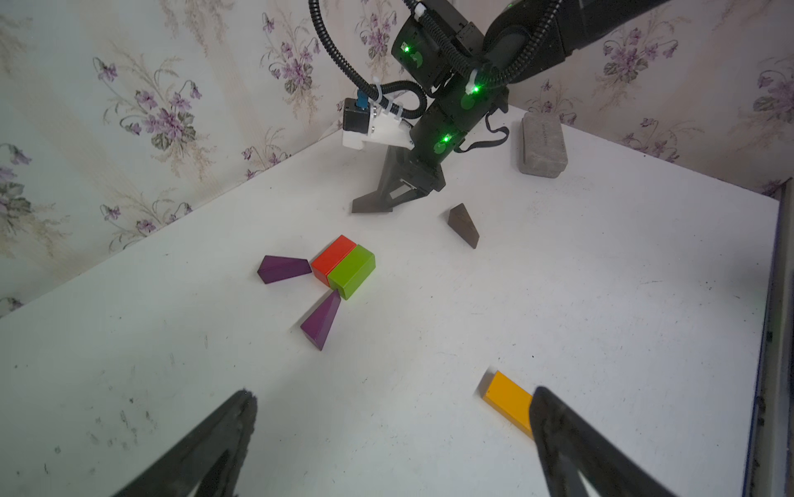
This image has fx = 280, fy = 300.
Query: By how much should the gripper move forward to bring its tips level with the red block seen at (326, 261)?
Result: About 25.1 centimetres, forward only.
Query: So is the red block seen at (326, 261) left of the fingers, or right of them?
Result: Looks like left.
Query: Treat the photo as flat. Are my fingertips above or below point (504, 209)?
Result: In the photo, the fingertips are below point (504, 209).
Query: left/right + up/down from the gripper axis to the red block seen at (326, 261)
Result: It's 8.5 centimetres left and 9.4 centimetres down in the gripper's frame.
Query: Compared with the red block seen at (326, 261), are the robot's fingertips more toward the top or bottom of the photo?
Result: The robot's fingertips are closer to the bottom edge than the red block seen at (326, 261).
